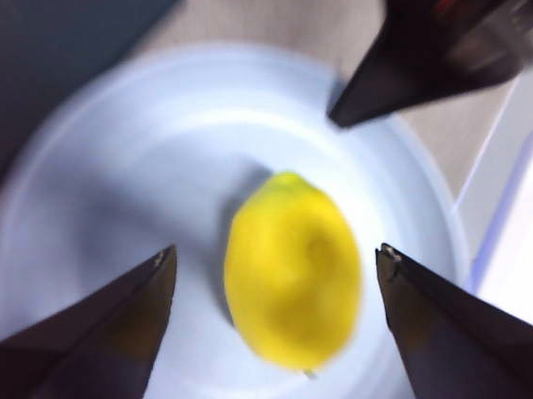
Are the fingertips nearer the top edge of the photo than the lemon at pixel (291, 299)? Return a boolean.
true

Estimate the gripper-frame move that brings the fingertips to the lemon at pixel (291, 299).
right 0.6cm / down 5.1cm / forward 4.9cm

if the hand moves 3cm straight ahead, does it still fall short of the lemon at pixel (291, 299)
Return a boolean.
true

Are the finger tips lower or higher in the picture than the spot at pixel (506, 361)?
higher

